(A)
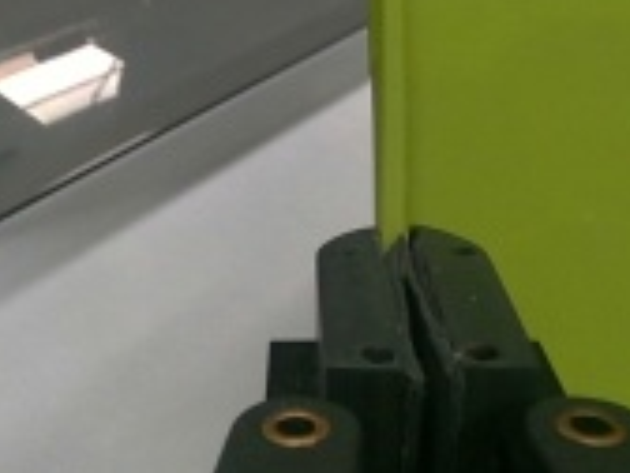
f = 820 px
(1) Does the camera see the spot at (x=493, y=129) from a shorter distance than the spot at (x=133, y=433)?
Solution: Yes.
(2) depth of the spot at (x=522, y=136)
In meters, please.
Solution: 0.116 metres.
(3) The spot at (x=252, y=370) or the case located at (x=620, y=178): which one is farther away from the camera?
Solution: The spot at (x=252, y=370).
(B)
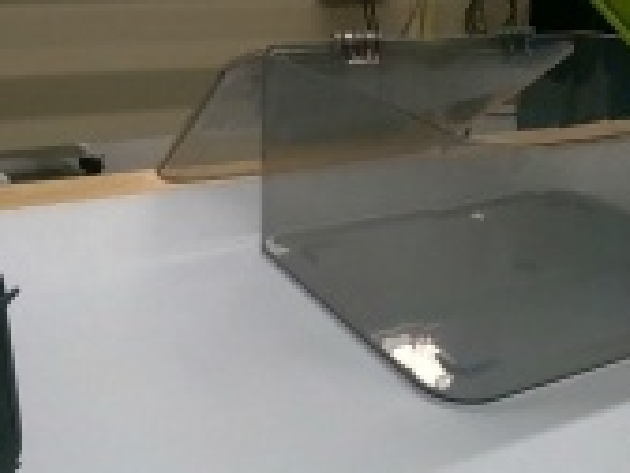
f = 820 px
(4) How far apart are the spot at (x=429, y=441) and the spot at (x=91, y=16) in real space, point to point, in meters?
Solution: 1.293 metres.
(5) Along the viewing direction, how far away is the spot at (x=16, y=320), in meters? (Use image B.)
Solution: 0.330 metres.
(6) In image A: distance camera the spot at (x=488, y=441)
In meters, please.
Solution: 0.070 metres.
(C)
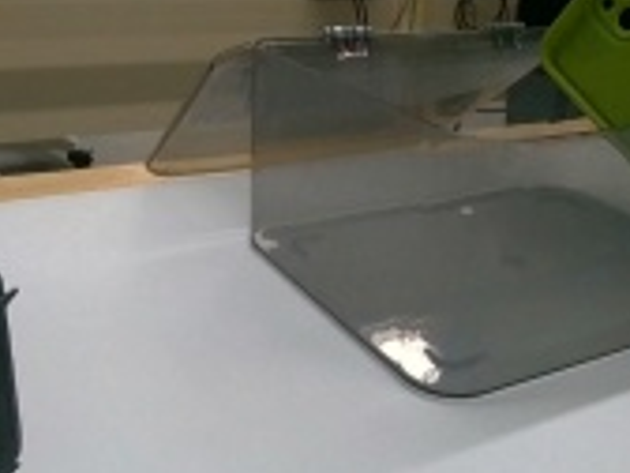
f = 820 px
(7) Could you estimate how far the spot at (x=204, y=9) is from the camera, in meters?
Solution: 1.509 metres.
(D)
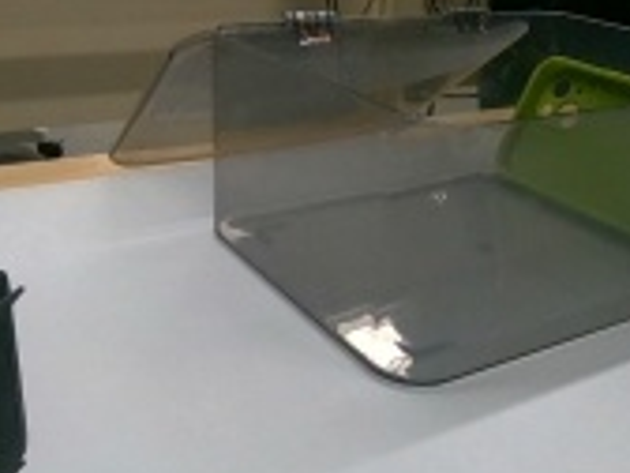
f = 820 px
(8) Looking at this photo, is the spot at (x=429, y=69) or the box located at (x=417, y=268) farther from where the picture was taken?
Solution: The spot at (x=429, y=69).
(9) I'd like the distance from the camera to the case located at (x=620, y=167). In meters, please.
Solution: 0.297 metres.
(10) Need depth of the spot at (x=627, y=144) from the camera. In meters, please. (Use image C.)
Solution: 0.281 metres.
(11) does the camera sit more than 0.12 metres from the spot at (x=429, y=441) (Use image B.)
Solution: Yes.
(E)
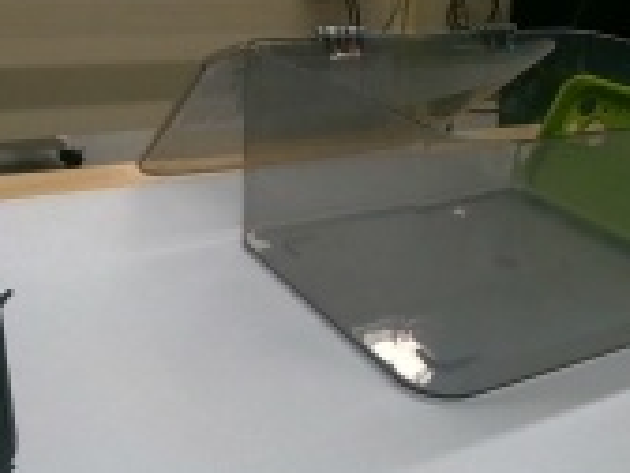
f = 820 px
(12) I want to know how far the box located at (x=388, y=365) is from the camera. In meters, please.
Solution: 0.306 metres.
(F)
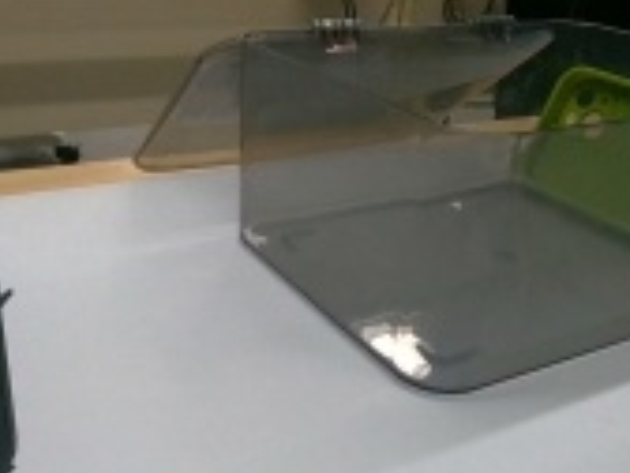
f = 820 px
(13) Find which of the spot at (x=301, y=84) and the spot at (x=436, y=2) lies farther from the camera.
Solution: The spot at (x=436, y=2).
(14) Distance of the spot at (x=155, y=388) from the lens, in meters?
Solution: 0.284 metres.
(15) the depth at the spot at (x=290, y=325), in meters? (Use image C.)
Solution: 0.335 metres.
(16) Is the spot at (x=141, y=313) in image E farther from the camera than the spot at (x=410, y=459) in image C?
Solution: Yes.
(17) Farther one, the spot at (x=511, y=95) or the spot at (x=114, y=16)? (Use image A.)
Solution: The spot at (x=114, y=16).
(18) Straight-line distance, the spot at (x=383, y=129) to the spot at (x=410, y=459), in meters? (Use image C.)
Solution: 0.112 metres.
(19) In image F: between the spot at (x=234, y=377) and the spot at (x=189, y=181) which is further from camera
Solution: The spot at (x=189, y=181).
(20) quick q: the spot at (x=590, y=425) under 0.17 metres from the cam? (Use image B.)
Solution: No.
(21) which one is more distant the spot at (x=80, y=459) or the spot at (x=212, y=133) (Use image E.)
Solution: The spot at (x=212, y=133).
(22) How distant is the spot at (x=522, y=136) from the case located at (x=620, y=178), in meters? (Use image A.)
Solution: 0.015 metres.
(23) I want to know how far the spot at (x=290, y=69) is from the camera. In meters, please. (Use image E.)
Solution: 0.329 metres.
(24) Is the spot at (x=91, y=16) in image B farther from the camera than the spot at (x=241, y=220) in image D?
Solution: Yes.
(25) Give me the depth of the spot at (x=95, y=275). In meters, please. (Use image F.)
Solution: 0.358 metres.
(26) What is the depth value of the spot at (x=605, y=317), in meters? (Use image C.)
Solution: 0.314 metres.
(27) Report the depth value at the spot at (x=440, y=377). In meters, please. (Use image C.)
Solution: 0.291 metres.
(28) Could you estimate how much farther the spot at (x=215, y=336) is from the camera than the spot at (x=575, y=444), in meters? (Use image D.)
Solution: 0.048 metres.
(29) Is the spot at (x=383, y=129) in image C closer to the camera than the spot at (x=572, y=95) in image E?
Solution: Yes.
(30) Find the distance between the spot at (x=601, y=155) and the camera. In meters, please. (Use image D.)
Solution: 0.289 metres.
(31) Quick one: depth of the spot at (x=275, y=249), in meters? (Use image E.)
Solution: 0.370 metres.
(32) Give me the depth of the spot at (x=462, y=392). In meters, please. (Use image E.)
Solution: 0.292 metres.
